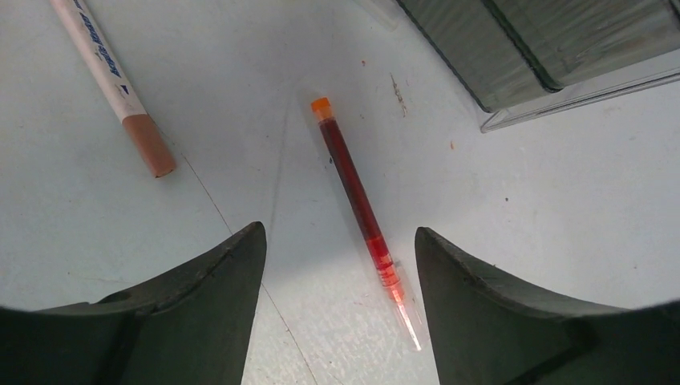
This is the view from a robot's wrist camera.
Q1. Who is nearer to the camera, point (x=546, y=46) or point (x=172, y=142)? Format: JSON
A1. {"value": "point (x=546, y=46)"}

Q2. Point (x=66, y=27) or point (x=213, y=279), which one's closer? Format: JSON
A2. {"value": "point (x=213, y=279)"}

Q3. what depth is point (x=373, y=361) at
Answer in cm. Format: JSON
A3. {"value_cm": 19.0}

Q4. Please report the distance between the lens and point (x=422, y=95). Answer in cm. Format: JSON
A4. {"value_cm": 18.6}

